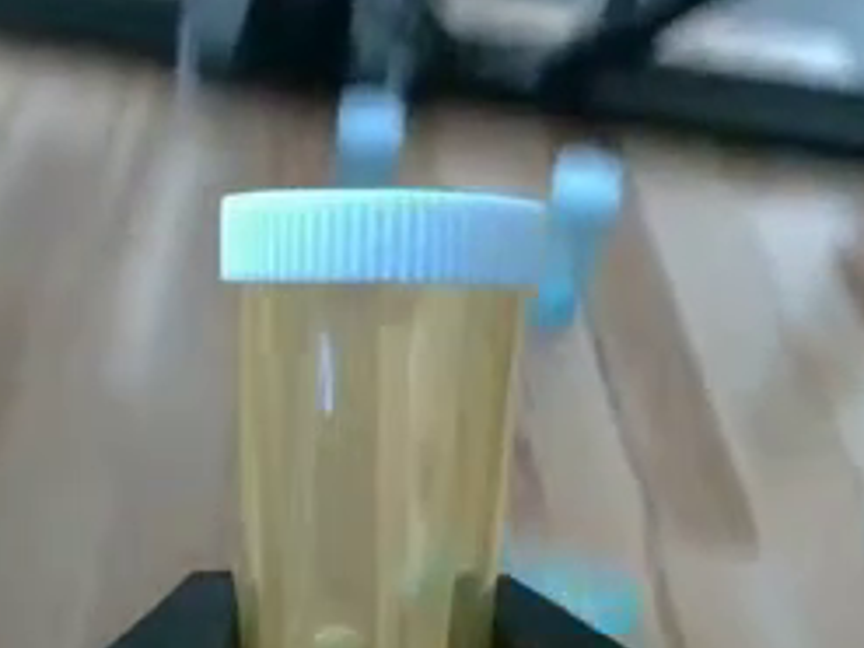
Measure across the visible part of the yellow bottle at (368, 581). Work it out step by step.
True size ≈ 2.2 cm
Endpoints: (235, 573), (493, 590)
Size in pixels = √((493 - 235)² + (590 - 573)²) = 259 px
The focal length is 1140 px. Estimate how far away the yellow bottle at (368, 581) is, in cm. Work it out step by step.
Depth = focal length × true size / size in pixels = 1140 × 2.2 / 259 = 9.7 cm
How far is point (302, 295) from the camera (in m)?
0.090
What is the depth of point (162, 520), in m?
0.364
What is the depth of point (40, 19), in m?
0.600
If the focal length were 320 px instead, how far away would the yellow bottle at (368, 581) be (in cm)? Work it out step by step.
Depth = focal length × true size / size in pixels = 320 × 2.2 / 259 = 2.7 cm
